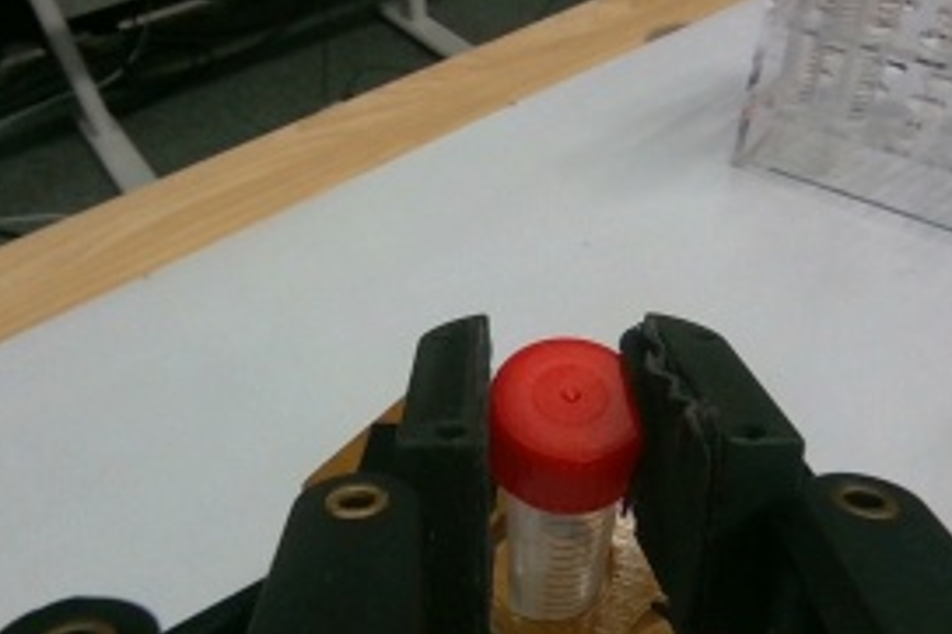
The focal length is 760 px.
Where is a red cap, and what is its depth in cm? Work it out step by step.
Pixel: (568, 443)
Edges: (565, 341), (565, 513)
Size in the image = 513 - 341 = 172 px
True size ≈ 2.0 cm
Distance = focal length * true size / size in the image = 760 * 2.0 / 172 = 8.8 cm
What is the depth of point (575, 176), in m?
0.353
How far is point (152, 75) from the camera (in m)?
1.751
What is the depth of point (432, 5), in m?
1.903
